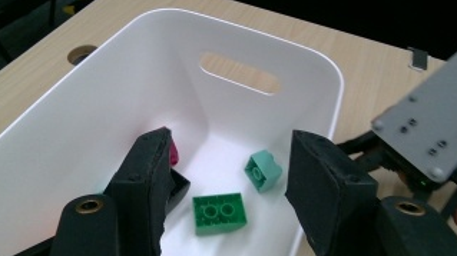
Jaw opening for the green brick at [221, 212] (centimetres)? Reply in plain English. Roughly 4.6 centimeters.
Depth reading at the green brick at [221, 212] (centimetres)? Reply in plain English. Around 28.9 centimeters.
How wide does the hand have to open to take the mint brick at [262, 169] (centimetres)? Reply in plain English. That'd be about 3.2 centimeters.
In this picture, how far from the camera is the mint brick at [262, 169] (centimetres)? Reply in plain English. Approximately 30.9 centimeters.
